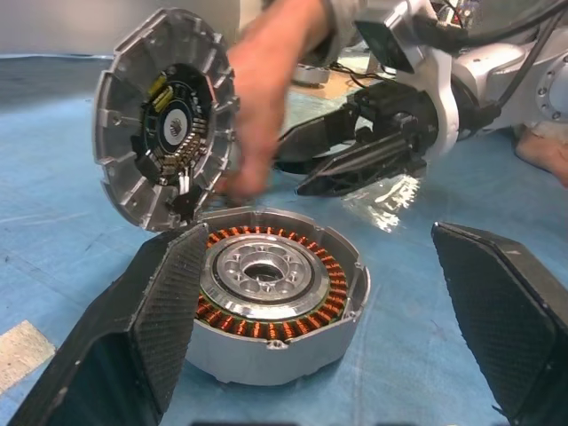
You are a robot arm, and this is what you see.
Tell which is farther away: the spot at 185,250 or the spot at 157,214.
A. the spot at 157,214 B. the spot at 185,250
A
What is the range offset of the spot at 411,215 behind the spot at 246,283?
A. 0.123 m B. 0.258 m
A
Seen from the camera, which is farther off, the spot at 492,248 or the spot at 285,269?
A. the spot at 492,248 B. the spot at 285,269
B
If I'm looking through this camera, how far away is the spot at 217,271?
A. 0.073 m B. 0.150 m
B
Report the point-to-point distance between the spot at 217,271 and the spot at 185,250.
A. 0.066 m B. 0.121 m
A
